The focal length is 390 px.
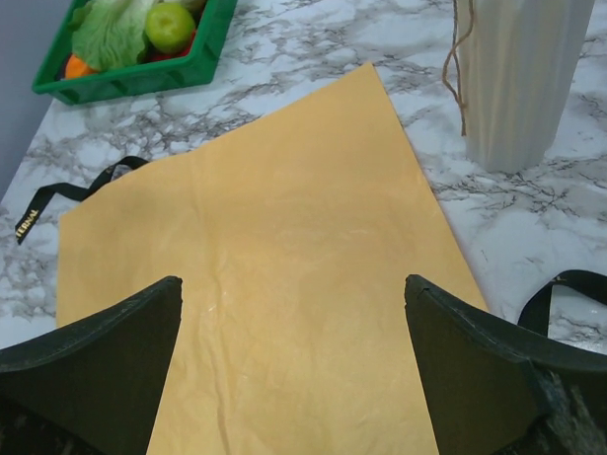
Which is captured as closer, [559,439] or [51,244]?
[559,439]

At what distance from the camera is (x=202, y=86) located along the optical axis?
609 millimetres

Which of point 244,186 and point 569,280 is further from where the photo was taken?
point 244,186

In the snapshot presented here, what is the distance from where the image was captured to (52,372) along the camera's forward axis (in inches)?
2.92

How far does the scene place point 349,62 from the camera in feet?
1.676

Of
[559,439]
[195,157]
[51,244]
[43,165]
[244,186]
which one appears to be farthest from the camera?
[43,165]

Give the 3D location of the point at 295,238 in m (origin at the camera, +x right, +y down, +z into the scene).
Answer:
(-0.009, 0.012, 0.441)

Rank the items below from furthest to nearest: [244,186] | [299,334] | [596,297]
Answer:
1. [244,186]
2. [299,334]
3. [596,297]

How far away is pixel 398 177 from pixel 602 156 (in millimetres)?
186

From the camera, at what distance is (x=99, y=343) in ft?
0.296

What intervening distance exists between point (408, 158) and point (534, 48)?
0.621 ft

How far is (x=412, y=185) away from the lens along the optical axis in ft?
1.342

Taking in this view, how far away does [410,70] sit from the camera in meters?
0.469

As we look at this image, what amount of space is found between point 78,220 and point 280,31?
1.401 feet

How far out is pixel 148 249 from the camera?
1.715 feet

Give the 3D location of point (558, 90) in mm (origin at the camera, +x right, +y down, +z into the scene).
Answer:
(187, -101, 280)

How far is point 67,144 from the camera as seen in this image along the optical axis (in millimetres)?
694

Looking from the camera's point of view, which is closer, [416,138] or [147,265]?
[416,138]

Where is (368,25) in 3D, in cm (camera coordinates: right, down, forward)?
(8.8, -27.4, 52.4)

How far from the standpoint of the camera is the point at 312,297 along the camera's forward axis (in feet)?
1.333

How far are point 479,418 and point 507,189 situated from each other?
0.339m

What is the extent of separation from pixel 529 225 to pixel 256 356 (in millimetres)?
297

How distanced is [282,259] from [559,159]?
29.5cm
